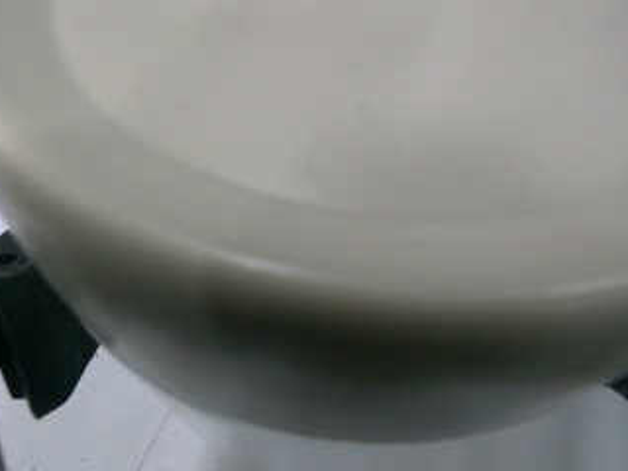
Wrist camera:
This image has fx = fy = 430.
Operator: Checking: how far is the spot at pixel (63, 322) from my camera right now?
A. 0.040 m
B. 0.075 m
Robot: B. 0.075 m
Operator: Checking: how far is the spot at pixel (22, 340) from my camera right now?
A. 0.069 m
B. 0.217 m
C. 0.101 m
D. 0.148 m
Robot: A. 0.069 m
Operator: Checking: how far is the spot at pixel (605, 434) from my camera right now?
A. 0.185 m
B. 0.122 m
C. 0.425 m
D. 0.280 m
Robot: A. 0.185 m
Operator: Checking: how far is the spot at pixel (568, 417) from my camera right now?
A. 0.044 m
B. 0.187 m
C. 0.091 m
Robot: B. 0.187 m
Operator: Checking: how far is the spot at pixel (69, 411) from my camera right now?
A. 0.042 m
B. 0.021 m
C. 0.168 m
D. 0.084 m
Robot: C. 0.168 m
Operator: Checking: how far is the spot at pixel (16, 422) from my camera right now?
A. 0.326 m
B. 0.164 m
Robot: B. 0.164 m
